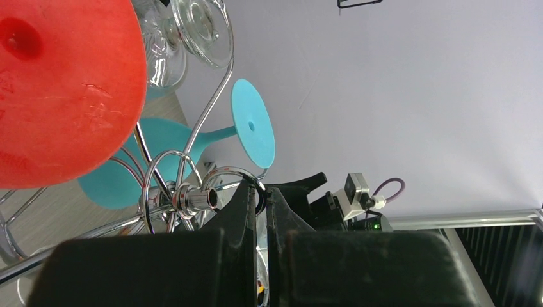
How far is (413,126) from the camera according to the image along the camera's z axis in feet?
2.381

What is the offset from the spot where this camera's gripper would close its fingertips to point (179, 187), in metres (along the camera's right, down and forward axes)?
(-0.047, 0.000, 0.000)

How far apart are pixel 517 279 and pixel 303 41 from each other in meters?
3.429

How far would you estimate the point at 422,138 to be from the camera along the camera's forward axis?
2.420ft

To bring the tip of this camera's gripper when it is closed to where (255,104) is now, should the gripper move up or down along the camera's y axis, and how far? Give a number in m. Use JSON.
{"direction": "up", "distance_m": 0.064}

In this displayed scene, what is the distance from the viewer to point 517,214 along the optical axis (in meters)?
0.792

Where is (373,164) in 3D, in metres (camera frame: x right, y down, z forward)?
(0.296, 0.029, 0.800)

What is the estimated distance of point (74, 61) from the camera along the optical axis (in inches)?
3.84

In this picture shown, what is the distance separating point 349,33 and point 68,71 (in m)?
0.648

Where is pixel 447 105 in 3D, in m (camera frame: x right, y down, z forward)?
(0.441, -0.123, 0.685)

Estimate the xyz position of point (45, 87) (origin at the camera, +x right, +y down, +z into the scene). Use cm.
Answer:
(-7.7, -2.3, 9.3)

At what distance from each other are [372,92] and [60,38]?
69.6 cm

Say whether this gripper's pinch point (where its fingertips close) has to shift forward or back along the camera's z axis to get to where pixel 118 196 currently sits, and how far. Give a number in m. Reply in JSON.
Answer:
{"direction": "forward", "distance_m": 0.105}

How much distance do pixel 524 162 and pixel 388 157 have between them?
346 mm

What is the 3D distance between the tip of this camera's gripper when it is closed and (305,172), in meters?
0.707

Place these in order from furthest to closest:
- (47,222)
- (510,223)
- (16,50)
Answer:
(510,223), (47,222), (16,50)

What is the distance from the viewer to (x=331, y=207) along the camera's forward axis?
0.471m

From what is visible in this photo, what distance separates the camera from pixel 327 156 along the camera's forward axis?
2.658 ft

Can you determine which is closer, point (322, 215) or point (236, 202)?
point (236, 202)

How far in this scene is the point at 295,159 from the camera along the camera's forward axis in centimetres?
83.1

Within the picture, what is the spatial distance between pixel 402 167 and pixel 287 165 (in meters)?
0.333

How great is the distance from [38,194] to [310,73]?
0.589 meters

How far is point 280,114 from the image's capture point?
0.767 metres

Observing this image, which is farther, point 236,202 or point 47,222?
point 47,222

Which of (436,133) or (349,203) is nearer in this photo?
(349,203)

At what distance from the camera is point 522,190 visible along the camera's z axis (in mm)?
767

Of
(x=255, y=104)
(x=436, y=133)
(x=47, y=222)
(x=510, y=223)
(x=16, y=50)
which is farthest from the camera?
(x=510, y=223)
